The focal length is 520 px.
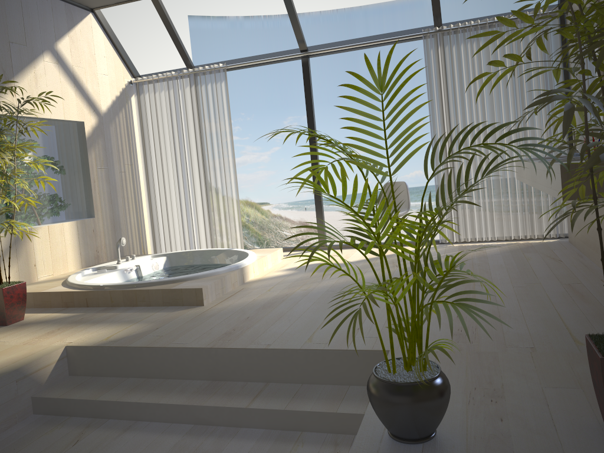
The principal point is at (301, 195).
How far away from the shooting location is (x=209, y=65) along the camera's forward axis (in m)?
5.85

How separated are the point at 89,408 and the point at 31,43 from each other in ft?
11.3

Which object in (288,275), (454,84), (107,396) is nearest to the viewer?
(107,396)

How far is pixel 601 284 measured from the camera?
3.18 meters

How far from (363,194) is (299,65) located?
47.8 feet

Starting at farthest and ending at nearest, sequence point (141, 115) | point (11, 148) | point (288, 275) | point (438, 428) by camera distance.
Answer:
1. point (141, 115)
2. point (288, 275)
3. point (11, 148)
4. point (438, 428)

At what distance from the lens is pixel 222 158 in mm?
5768

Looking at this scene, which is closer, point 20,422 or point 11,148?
point 20,422

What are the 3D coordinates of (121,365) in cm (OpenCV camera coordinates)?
(-99, 93, 285)

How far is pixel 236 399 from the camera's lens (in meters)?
2.44

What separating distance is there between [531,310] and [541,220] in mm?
2264

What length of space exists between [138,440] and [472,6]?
14705mm

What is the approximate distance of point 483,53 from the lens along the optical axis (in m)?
4.90

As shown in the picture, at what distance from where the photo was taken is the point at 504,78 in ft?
15.9

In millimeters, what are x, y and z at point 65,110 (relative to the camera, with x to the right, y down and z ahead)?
(-2265, -814, 4993)

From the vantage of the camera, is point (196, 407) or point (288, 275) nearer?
point (196, 407)

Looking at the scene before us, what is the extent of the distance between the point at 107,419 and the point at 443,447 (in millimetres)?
1745

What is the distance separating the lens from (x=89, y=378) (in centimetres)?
289

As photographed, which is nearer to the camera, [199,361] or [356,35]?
[199,361]

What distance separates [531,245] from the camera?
4.68 m

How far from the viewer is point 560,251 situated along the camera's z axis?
429 centimetres

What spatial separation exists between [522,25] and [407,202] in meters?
1.93

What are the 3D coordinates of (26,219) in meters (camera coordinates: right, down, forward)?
(-2.39, 0.21, 4.52)
